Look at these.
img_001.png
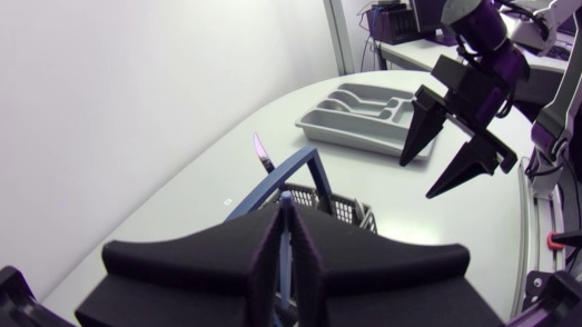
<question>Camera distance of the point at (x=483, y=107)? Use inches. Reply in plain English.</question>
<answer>Maybe 7.8in.</answer>
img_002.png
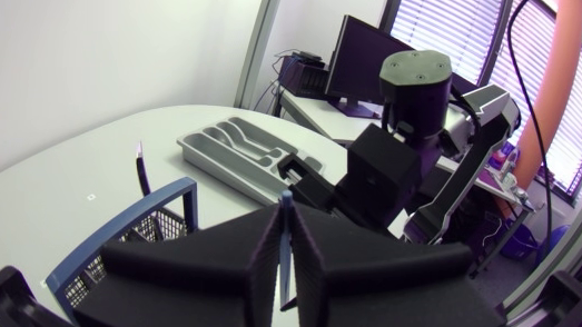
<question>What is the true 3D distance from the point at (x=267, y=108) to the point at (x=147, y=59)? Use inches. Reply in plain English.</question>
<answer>About 43.0in.</answer>
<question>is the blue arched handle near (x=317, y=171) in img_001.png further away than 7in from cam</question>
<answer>Yes</answer>
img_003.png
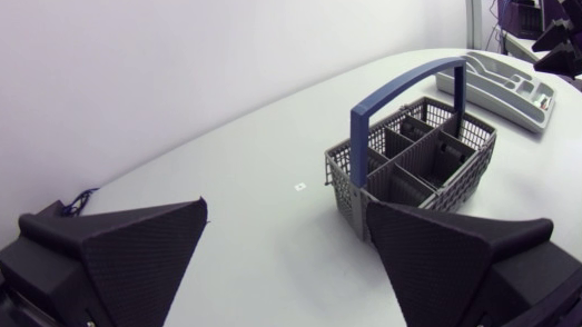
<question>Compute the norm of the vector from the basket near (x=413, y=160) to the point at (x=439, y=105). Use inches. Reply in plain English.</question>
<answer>My estimate is 4.7in.</answer>
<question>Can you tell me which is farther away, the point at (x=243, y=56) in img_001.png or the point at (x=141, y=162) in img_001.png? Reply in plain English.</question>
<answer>The point at (x=243, y=56) in img_001.png lies farther out.</answer>
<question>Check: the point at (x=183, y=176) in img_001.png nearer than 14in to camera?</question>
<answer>No</answer>
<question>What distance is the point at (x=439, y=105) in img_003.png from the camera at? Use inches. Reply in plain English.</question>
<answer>It's about 13.7in away.</answer>
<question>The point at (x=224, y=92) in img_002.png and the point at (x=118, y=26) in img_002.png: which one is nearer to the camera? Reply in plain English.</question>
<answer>The point at (x=118, y=26) in img_002.png sits closer.</answer>
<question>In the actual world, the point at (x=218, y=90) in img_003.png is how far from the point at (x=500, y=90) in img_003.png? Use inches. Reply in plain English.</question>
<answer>~31.0in</answer>
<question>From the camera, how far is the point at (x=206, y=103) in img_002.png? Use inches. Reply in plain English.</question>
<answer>Its depth is about 47.5in.</answer>
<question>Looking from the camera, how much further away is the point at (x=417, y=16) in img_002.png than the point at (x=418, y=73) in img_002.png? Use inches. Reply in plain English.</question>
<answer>Roughly 65.8in.</answer>
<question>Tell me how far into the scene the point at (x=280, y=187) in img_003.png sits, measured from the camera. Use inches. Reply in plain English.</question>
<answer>18.7in from the camera.</answer>
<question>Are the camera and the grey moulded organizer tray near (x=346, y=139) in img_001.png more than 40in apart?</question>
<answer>No</answer>
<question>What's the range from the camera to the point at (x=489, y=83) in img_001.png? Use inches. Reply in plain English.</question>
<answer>The point at (x=489, y=83) in img_001.png sits about 7.3in away.</answer>
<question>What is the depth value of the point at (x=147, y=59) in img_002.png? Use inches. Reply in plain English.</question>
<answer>I'd estimate 28.3in.</answer>
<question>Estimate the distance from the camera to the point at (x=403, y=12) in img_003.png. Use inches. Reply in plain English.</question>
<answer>I'd say 32.7in.</answer>
